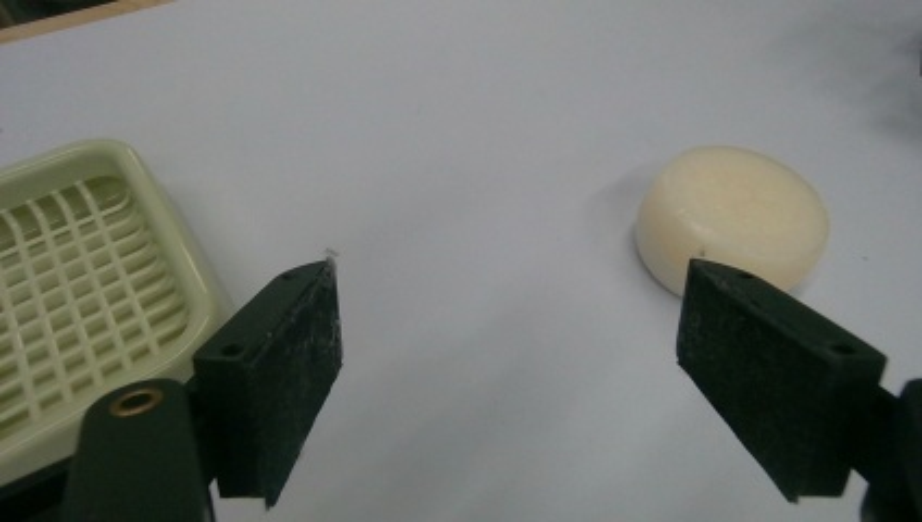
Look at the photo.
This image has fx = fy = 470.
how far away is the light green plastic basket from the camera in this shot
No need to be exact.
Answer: About 167 mm.
